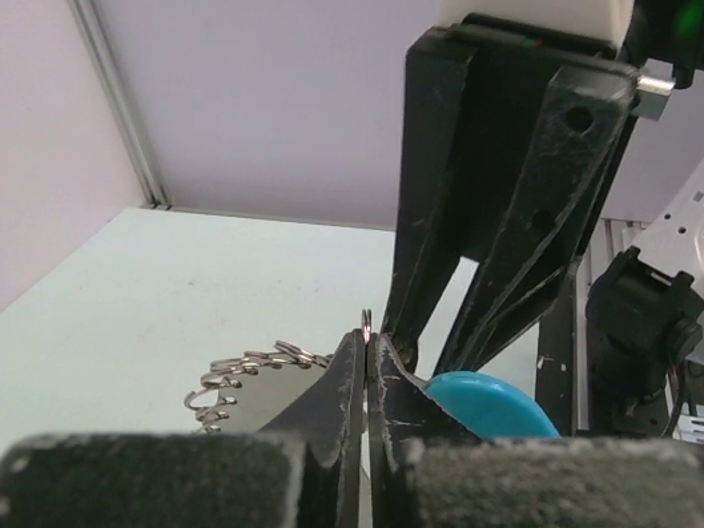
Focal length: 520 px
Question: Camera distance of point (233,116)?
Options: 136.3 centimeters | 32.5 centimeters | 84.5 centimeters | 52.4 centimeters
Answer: 84.5 centimeters

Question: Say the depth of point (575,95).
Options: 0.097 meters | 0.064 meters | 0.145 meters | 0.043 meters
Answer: 0.145 meters

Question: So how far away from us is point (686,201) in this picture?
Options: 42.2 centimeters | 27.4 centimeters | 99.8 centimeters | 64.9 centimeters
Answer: 42.2 centimeters

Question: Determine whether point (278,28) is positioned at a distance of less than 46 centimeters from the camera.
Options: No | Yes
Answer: No

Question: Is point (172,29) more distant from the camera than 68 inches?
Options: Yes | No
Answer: No

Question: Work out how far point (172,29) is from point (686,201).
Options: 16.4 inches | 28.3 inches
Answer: 28.3 inches

